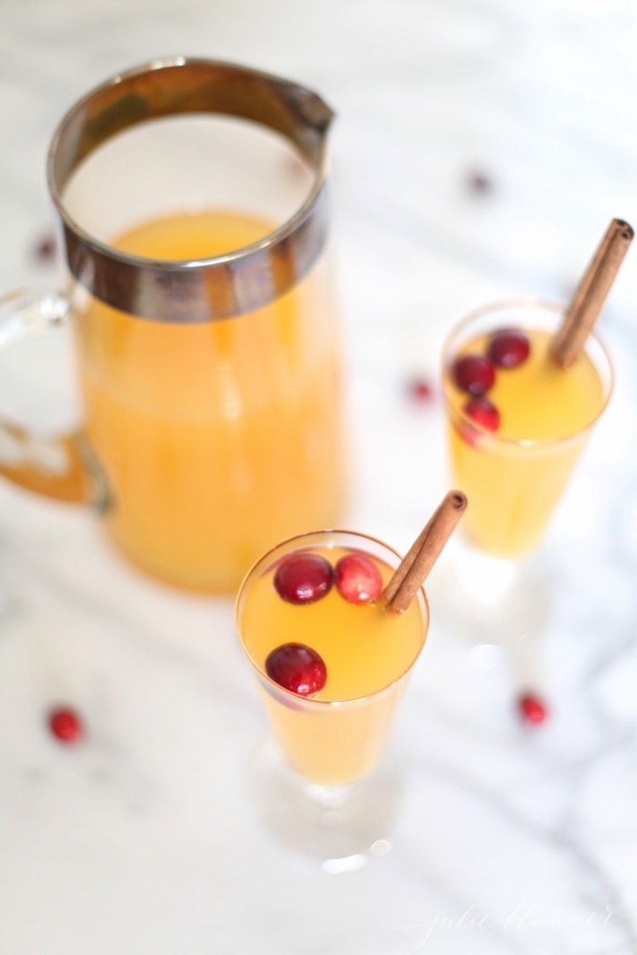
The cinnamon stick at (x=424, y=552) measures 8 millimeters across.
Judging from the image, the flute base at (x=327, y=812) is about 49 millimeters long.
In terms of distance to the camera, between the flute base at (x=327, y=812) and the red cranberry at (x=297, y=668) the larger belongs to the flute base.
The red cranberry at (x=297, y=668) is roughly 14 millimeters across.
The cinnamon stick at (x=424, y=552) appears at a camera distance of 517 millimeters.
